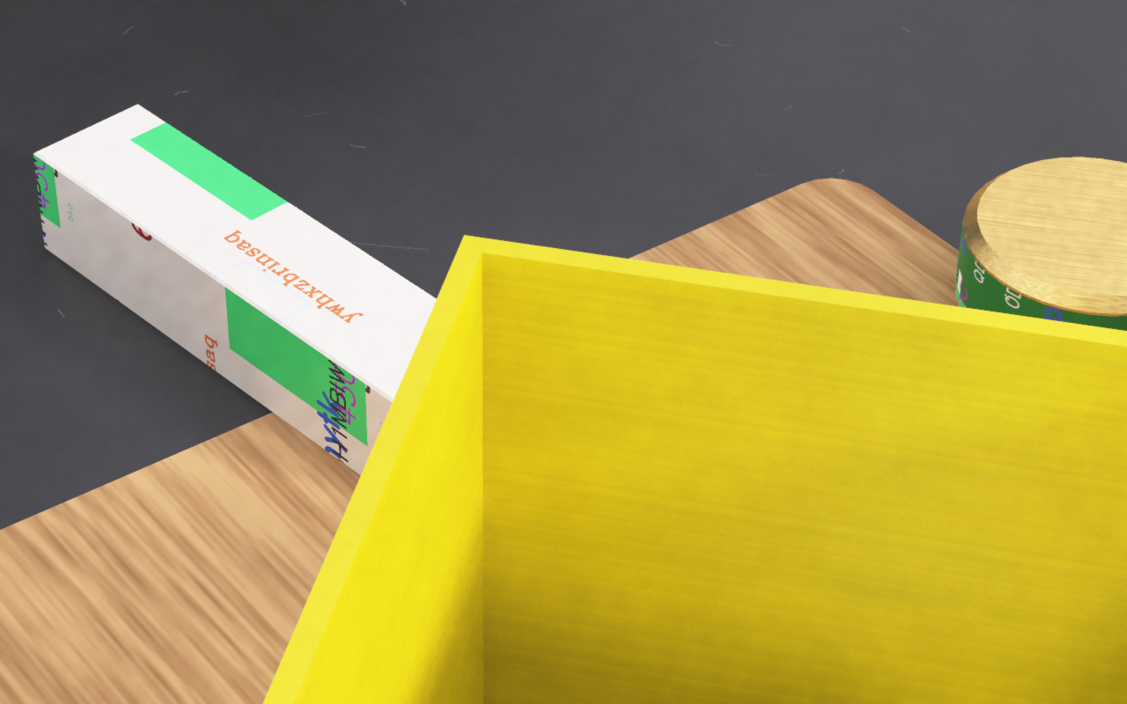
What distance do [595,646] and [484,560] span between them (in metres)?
0.038

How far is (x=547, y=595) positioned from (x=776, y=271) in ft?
0.811

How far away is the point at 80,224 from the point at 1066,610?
37.8cm

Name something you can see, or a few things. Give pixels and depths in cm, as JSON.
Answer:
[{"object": "box", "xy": [234, 275], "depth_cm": 85.3}]

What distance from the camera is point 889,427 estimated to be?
65.1 centimetres

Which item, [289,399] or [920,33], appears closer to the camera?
[289,399]

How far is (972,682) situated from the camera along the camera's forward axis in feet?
2.280

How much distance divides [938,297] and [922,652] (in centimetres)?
24.5

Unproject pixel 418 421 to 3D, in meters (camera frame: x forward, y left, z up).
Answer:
(0.604, 0.032, -0.015)

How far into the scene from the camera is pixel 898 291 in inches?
36.17

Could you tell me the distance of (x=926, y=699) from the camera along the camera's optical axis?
702 millimetres

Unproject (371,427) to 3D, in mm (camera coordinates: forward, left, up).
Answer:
(822, 57, -23)

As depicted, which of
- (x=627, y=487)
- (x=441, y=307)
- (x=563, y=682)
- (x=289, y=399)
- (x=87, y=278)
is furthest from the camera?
(x=87, y=278)

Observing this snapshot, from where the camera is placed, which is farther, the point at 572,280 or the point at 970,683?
the point at 970,683

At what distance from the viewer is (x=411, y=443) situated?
60.0cm

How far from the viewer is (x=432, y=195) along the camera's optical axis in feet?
3.144

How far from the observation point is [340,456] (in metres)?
0.844

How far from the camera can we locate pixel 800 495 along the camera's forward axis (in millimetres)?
670
